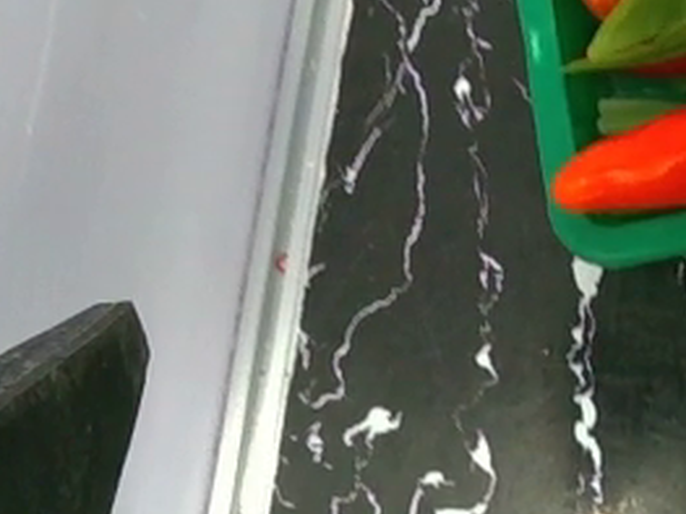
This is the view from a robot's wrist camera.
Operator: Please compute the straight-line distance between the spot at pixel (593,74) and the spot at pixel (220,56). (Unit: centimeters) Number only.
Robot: 16.1
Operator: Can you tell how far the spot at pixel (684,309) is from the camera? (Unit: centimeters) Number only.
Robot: 34.8
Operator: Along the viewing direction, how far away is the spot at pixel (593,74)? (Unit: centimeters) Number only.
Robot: 33.4
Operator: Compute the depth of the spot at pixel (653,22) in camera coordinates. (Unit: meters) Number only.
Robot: 0.295
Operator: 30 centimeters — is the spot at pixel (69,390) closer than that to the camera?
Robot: yes
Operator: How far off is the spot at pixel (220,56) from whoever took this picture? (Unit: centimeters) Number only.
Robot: 42.0
